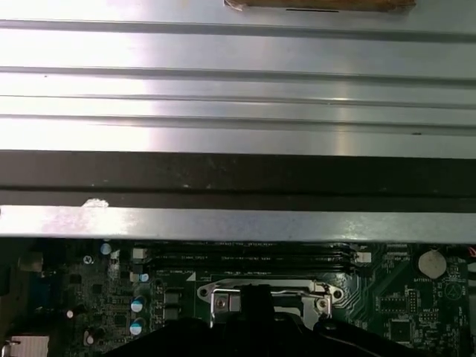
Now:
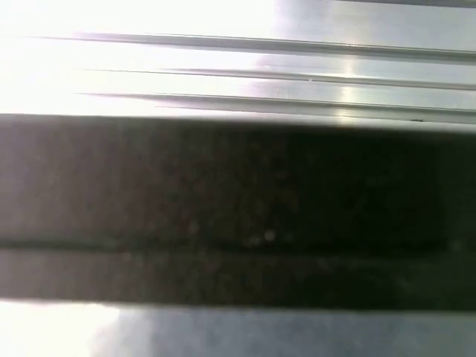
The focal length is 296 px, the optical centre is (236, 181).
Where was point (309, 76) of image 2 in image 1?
[319, 101]
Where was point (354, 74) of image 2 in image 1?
[356, 98]
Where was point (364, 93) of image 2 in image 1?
[365, 112]
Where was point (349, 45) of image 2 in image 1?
[351, 75]
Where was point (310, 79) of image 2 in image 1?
[320, 103]
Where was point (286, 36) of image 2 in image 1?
[299, 68]
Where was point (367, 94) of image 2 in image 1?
[369, 114]
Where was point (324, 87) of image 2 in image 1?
[332, 109]
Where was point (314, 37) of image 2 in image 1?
[323, 68]
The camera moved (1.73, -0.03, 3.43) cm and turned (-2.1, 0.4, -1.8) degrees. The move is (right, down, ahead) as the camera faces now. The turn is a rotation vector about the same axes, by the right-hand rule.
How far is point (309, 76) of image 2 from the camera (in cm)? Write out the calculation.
In image 1: (319, 101)
Lens distortion: small
Corrected for the turn = (319, 101) rotated by (2.1, -0.4, 1.8) degrees = (320, 92)
Disparity in y = 92 - 76 = 16 px
Pixels from centre = 92 - 181 = -89 px
Depth = (focal length * move down - pixels from centre * move ahead) / disparity = (296 * (-0.03) - (-89) * 3.43) / 16 = (-8.88 - (-305.27)) / 16 = 296.39 / 16 = 18.5 cm
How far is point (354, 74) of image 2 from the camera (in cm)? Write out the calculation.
In image 1: (356, 98)
Lens distortion: small
Corrected for the turn = (356, 98) rotated by (2.1, -0.4, 1.8) degrees = (358, 90)
Disparity in y = 90 - 74 = 16 px
Pixels from centre = 90 - 181 = -91 px
Depth = (focal length * move down - pixels from centre * move ahead) / disparity = (296 * (-0.03) - (-91) * 3.43) / 16 = (-8.88 - (-312.13)) / 16 = 303.25 / 16 = 19.0 cm
